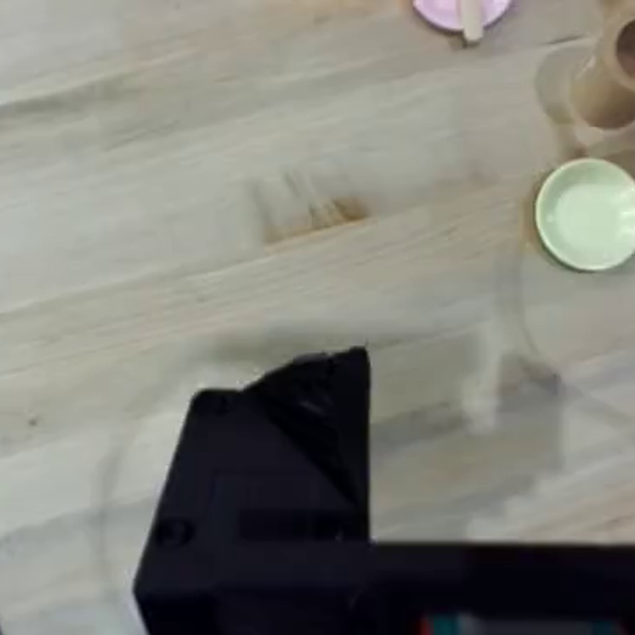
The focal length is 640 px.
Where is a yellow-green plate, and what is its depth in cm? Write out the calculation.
Location: (591, 209)
Edge pixels: (590, 159), (590, 270)
Size in the image = 270 − 159 = 111 px
Real size ≈ 7.8 cm
Depth = focal length × real size / size in the image = 640 × 7.8 / 111 = 45.0 cm
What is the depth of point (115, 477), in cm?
42.1
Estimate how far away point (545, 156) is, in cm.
46.1
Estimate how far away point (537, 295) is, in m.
0.453
